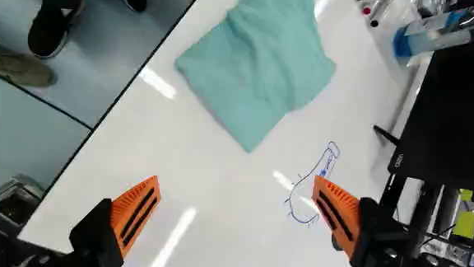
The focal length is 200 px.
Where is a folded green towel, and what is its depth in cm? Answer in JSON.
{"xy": [262, 60], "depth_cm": 27.3}
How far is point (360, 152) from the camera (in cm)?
44.1
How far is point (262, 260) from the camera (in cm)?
31.5
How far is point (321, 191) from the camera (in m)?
0.167
